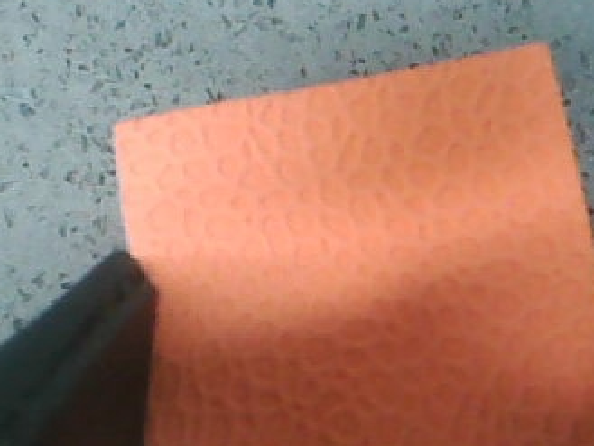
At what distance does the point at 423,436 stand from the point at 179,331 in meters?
0.032

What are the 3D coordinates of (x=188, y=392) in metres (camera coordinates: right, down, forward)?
(-0.013, 0.020, 0.113)

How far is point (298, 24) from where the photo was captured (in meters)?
0.186

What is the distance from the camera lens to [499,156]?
4.44 inches

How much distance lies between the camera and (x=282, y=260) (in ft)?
0.370

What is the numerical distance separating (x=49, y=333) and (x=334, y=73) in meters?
0.102

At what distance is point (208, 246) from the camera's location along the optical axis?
0.374ft

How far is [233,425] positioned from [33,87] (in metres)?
0.106

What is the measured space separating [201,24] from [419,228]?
0.313 ft

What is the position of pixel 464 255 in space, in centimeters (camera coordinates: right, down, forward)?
(2.1, 0.4, 11.0)

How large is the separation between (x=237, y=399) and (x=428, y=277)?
0.027m

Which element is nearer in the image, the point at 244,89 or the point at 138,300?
the point at 138,300

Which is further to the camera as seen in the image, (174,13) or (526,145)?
(174,13)

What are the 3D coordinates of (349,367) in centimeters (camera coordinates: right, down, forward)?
(0.7, 1.7, 11.1)

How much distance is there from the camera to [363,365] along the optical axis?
11.1 cm

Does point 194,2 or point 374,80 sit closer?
point 374,80

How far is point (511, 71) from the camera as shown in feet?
0.379

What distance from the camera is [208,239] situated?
11.4 centimetres

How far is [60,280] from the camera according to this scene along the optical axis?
184 mm

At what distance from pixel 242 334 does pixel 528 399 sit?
0.036 meters

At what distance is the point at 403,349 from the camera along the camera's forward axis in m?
0.111
